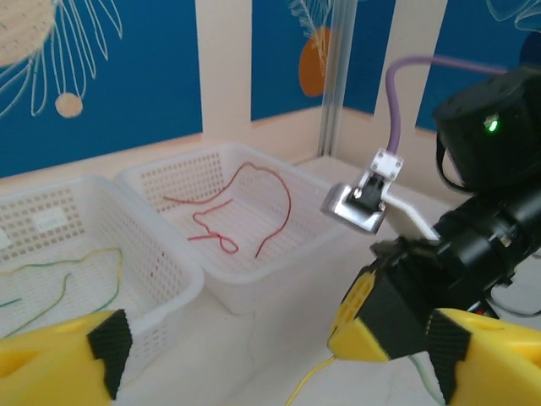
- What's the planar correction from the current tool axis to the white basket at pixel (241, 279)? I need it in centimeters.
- Shift 3.4 cm left and 15.0 cm down.
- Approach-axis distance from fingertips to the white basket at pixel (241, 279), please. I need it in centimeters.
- 20.8 cm more.
